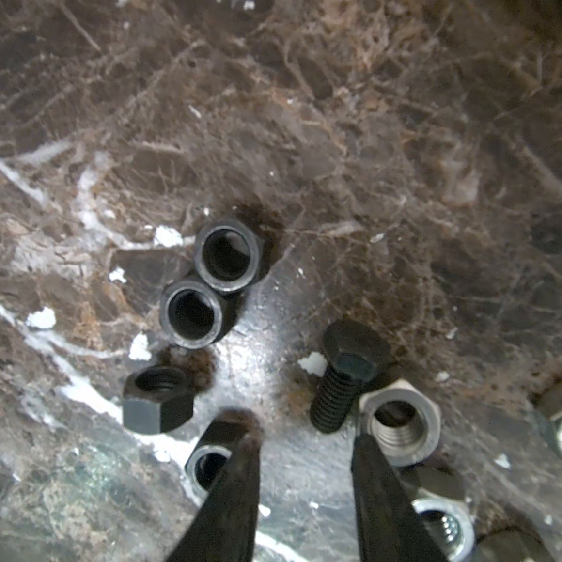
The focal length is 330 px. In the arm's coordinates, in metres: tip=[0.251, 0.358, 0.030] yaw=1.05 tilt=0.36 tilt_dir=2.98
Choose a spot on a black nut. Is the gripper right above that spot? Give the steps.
Black nut: at (157, 389)
Going straight down, the gripper lands at: (314, 419)
Offset right in the picture ≈ -0.048 m
Offset up in the picture ≈ 0.015 m
Picture right, in the arm's axes = (cos(yaw), sin(yaw)) = (cos(1.05), sin(1.05)) = (0.498, 0.867)
Picture up, in the arm's axes = (-sin(yaw), cos(yaw)) = (-0.867, 0.498)
Move = offset right · picture right + offset up · picture up = -0.048 · (0.498, 0.867) + 0.015 · (-0.867, 0.498) = (-0.037, -0.034) m
Target = tip + move = (0.251, 0.358) + (-0.037, -0.034) = (0.214, 0.324) m
Distance to move = √((-0.037)² + (-0.034)²) = 0.050 m
Lined up (within 0.02 m)? 0.050 ≥ 0.02, so no
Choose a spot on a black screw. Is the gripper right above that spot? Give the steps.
Black screw: at (357, 351)
Going straight down, the gripper lands at: (314, 419)
Offset right in the picture ≈ 0.013 m
Offset up in the picture ≈ 0.031 m
Picture right, in the arm's axes = (cos(yaw), sin(yaw)) = (cos(1.05), sin(1.05)) = (0.498, 0.867)
Picture up, in the arm's axes = (-sin(yaw), cos(yaw)) = (-0.867, 0.498)
Move = offset right · picture right + offset up · picture up = 0.013 · (0.498, 0.867) + 0.031 · (-0.867, 0.498) = (-0.020, 0.027) m
Target = tip + move = (0.251, 0.358) + (-0.020, 0.027) = (0.231, 0.385) m
Distance to move = √((-0.020)² + 0.027²) = 0.034 m
Lined up (within 0.02 m)? 0.034 ≥ 0.02, so no
